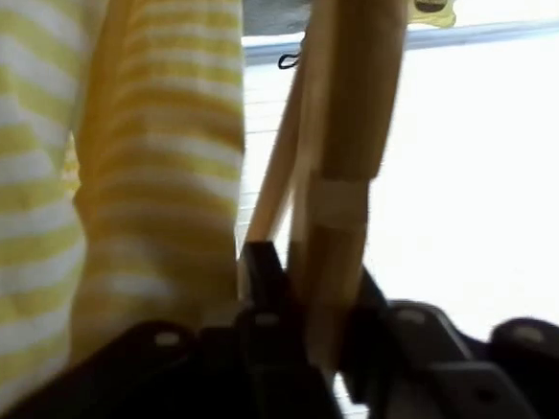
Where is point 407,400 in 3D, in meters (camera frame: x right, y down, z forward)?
(0.019, 0.030, 0.114)

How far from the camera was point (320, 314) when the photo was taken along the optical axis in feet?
0.457

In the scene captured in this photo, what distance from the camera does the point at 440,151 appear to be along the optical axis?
1009 millimetres

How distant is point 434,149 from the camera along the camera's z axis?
1008 mm

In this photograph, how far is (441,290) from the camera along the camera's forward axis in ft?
3.219

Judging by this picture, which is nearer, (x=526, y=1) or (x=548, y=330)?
(x=548, y=330)

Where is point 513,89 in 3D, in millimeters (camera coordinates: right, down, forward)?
(324, -169, 1047)

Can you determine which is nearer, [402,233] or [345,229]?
[345,229]

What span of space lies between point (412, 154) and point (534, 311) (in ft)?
0.865

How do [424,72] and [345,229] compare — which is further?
[424,72]

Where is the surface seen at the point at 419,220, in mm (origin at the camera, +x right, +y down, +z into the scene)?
(185, 14, 989)

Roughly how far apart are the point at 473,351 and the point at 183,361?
50mm

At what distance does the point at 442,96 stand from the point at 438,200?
14.7cm

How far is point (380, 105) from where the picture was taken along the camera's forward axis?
117mm

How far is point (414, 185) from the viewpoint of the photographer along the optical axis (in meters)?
0.994

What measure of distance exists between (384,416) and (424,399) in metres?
0.024

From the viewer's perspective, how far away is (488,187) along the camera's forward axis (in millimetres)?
1019

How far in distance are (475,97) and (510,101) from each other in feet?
0.171

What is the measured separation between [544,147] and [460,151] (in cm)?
12.2

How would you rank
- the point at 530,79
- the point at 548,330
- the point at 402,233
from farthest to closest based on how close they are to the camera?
1. the point at 530,79
2. the point at 402,233
3. the point at 548,330

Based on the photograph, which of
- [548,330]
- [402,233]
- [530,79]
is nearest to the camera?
[548,330]

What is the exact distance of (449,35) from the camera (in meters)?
1.029

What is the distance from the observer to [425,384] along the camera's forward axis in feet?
0.347
